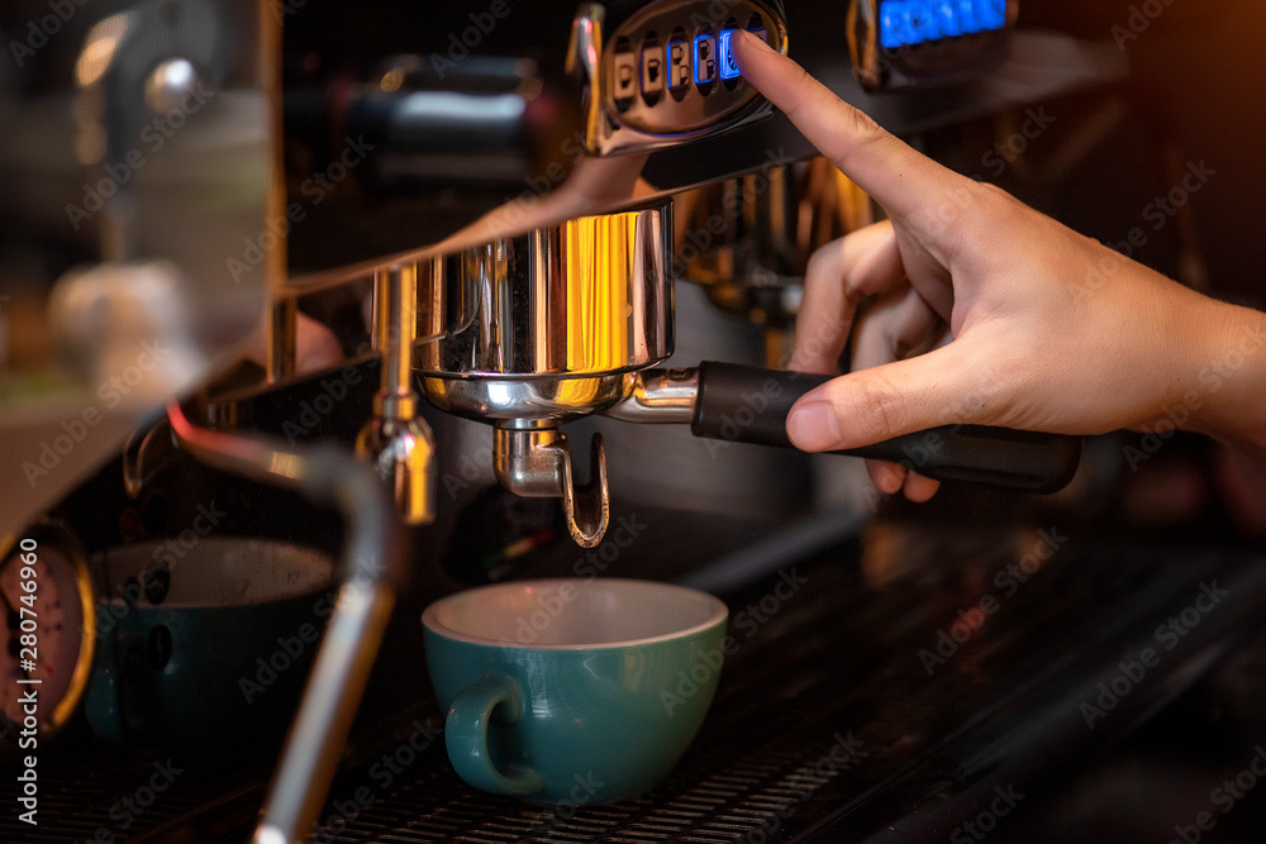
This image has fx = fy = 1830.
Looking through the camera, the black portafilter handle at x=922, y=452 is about 53.3 cm away.
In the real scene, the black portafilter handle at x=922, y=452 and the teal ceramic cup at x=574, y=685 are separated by 12.1 cm, point to point.
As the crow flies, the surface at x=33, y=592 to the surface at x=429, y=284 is 13.2 cm.
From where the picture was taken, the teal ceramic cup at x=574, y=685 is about 52.2 cm away.
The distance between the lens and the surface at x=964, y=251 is 51.6 cm.
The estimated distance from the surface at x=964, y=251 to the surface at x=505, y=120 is 15.4 cm.
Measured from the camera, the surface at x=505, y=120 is 42.6 cm away.
